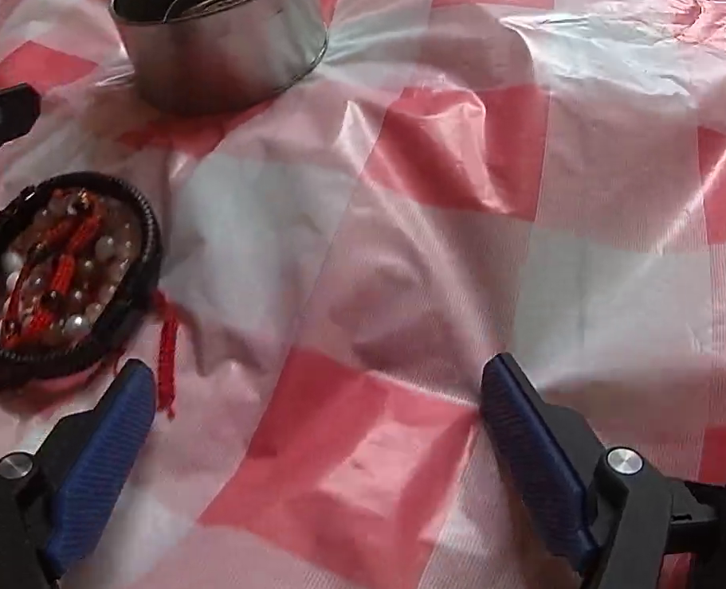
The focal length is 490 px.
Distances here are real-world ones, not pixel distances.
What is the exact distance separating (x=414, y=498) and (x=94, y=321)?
0.11 meters

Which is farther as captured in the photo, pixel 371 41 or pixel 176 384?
pixel 371 41

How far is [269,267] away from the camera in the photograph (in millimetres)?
138

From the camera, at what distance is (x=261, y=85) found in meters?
0.19

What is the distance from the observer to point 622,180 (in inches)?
5.06

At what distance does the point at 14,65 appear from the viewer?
0.19 metres

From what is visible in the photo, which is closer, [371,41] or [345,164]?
[345,164]

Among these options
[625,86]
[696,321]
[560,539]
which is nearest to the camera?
[560,539]

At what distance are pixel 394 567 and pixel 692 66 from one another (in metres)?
0.20

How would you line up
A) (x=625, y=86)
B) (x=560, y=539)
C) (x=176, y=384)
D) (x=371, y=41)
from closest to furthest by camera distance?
(x=560, y=539), (x=176, y=384), (x=625, y=86), (x=371, y=41)

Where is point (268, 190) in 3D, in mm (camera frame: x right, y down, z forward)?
(-30, -33, 151)

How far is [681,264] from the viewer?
0.11m

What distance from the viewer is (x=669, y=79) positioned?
143 millimetres

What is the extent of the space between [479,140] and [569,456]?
0.10 metres

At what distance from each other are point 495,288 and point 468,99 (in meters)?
0.07

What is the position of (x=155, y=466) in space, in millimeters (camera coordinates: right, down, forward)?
(-52, 46, 113)

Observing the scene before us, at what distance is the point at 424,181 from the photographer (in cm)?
14.4

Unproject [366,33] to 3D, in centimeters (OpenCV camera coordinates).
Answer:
(0.4, -11.7, 19.8)

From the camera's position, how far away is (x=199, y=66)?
17.2 centimetres

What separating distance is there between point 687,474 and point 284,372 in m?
0.10

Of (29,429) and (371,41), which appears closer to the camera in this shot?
(29,429)

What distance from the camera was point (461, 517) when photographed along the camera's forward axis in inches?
3.78

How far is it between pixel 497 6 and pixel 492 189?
0.347 feet
